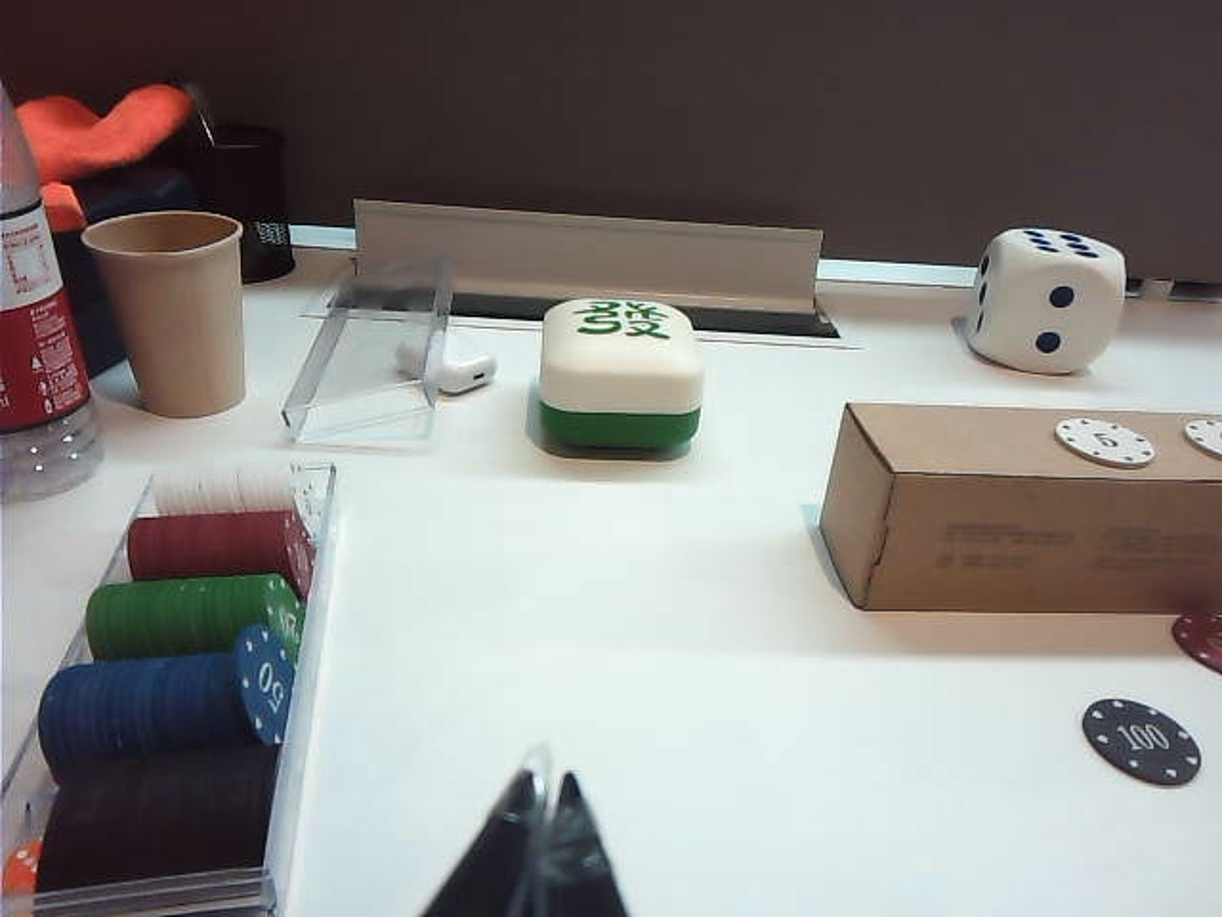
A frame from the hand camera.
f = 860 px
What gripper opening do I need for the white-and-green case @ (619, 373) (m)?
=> 0.084m.
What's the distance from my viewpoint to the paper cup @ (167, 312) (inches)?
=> 17.1in.
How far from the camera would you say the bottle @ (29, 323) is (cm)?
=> 36.0cm.
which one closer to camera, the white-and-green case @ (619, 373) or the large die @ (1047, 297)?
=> The white-and-green case.
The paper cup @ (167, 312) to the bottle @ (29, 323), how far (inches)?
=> 3.1in.
